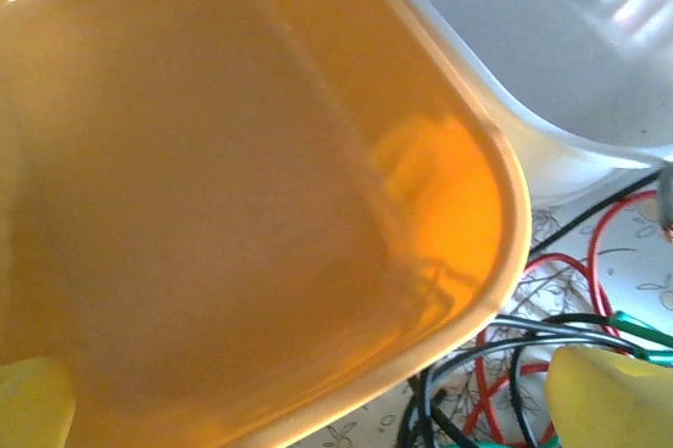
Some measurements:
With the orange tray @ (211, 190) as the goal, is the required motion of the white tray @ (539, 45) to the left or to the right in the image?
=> Left.
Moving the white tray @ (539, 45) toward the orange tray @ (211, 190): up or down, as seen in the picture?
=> Down.
